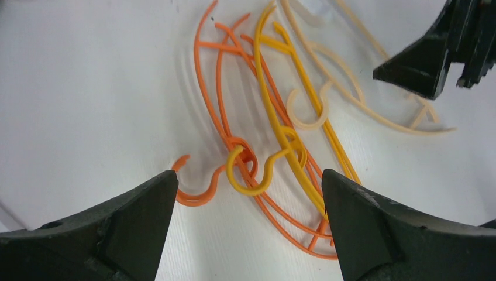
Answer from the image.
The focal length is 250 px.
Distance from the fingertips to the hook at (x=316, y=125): 0.25 meters.
